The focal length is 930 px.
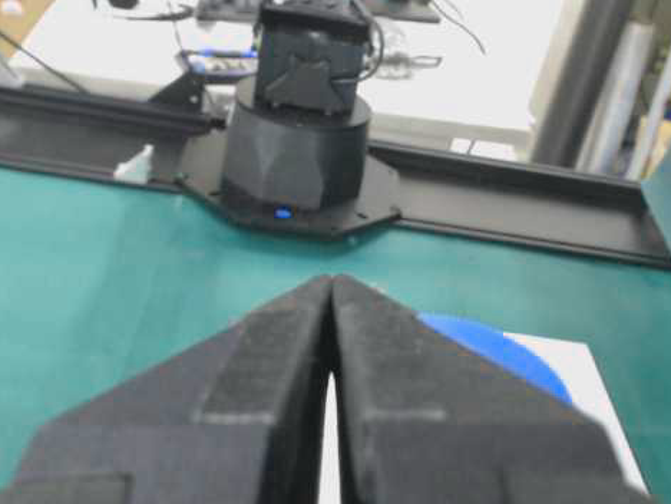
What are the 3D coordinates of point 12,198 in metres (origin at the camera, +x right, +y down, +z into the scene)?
(-0.248, -0.041, 0.715)

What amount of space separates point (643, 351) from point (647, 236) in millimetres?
172

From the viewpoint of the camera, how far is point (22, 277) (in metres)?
0.618

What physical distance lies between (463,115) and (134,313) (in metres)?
0.553

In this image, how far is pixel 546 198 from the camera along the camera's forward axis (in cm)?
83.4

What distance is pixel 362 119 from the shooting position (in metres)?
0.695

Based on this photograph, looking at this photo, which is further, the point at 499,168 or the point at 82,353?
the point at 499,168

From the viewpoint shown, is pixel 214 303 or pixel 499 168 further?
pixel 499 168

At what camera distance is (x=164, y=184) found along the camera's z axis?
75.2cm

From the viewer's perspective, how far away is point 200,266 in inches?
25.40

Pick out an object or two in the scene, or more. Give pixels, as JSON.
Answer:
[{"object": "large gear", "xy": [515, 348]}]

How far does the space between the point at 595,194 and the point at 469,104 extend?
0.875ft

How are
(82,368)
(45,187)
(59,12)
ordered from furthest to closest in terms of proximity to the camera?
(59,12) > (45,187) > (82,368)

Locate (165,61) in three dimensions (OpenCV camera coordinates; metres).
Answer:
(-0.190, -0.213, 1.050)

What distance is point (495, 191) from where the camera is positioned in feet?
2.756

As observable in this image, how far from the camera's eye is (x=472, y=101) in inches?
42.43

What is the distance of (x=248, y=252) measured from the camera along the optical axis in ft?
2.187

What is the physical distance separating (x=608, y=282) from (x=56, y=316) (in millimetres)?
407
